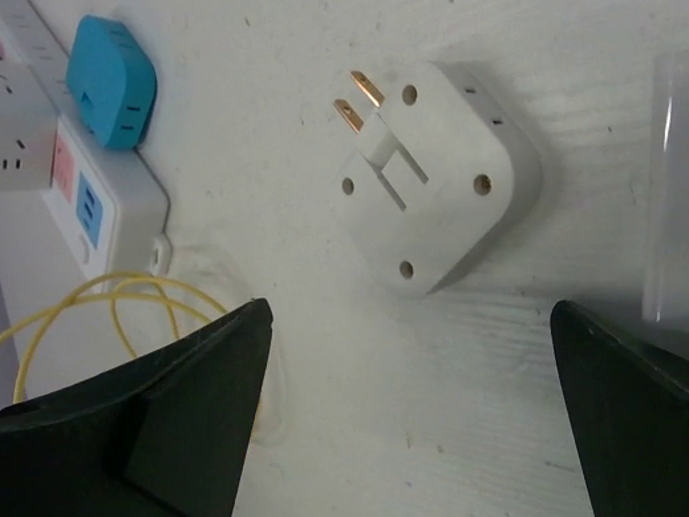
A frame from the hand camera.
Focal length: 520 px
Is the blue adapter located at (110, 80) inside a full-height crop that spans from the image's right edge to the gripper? no
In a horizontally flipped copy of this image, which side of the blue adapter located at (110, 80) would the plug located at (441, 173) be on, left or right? left
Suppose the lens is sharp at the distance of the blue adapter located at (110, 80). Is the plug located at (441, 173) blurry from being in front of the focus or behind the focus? in front of the focus
